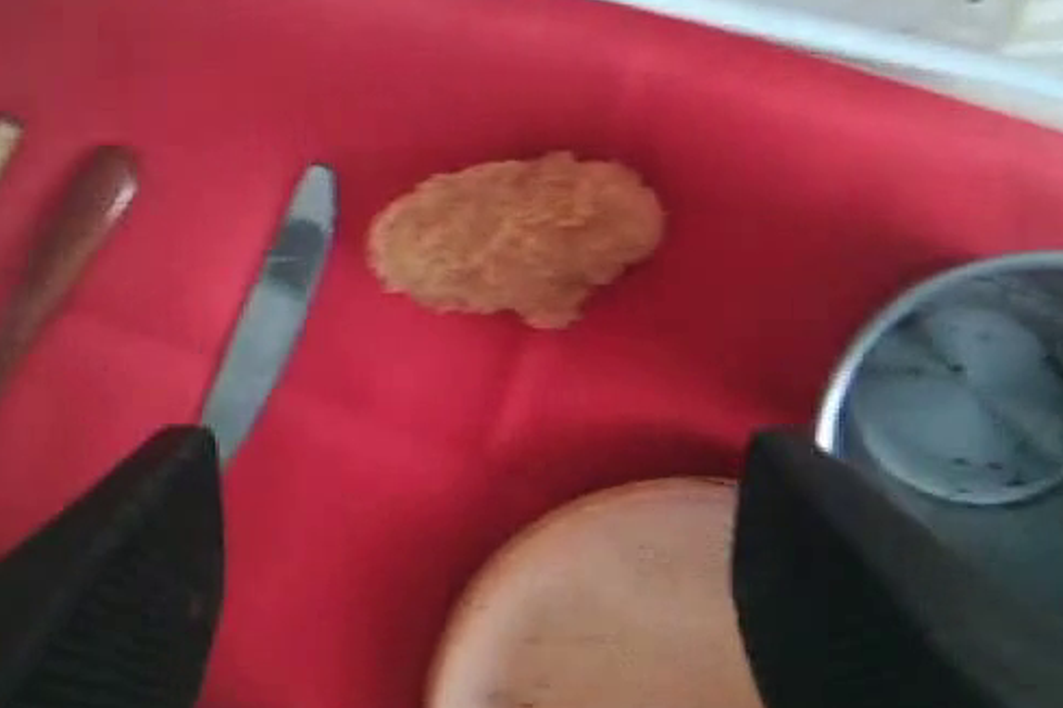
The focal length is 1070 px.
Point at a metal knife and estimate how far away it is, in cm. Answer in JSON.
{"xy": [274, 309], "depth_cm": 29.3}
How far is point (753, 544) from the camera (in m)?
0.110
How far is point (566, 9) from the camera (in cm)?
25.8
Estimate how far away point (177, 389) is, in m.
0.302
